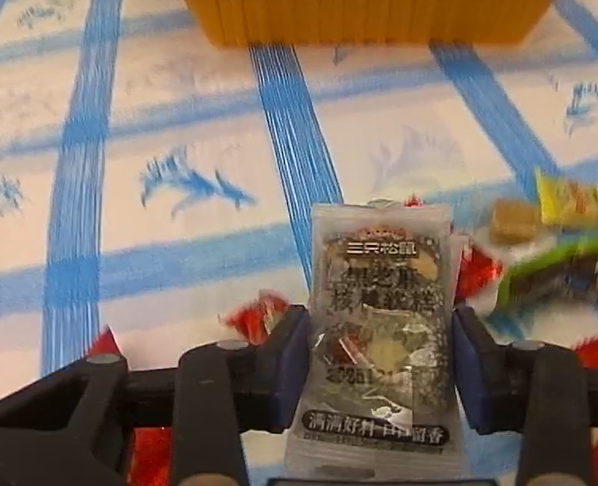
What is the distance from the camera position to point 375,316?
0.149m

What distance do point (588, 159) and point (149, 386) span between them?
27.7 cm

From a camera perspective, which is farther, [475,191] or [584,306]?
[475,191]

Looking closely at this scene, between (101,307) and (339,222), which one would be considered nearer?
(339,222)

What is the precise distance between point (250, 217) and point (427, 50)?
0.175 metres

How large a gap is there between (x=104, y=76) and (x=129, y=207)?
0.124 meters

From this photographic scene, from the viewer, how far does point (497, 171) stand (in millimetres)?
293

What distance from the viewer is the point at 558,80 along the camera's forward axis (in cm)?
34.0

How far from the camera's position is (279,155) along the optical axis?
31.1 centimetres

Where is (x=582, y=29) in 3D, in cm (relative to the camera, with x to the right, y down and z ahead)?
(20.5, -15.4, 37.8)

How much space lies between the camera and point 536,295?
0.218 metres

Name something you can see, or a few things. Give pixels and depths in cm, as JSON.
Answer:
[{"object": "yellow packet", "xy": [572, 202], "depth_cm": 25.5}, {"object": "empty orange tray", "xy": [366, 7], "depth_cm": 33.6}, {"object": "brown sweet", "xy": [513, 223], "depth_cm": 25.4}, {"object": "blue-checked tablecloth", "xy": [1, 166], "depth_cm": 31.8}, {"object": "green bar", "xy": [588, 274], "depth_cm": 22.0}]

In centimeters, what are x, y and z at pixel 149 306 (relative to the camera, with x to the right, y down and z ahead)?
(-6.6, 2.8, 25.5)

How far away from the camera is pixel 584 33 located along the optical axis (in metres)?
0.374

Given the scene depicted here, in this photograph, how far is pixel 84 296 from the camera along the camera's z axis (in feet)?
0.852

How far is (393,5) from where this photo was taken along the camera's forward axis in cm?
33.2

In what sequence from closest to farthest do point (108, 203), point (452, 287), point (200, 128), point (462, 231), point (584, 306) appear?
point (452, 287), point (584, 306), point (462, 231), point (108, 203), point (200, 128)

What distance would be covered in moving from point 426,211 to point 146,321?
13.9 centimetres
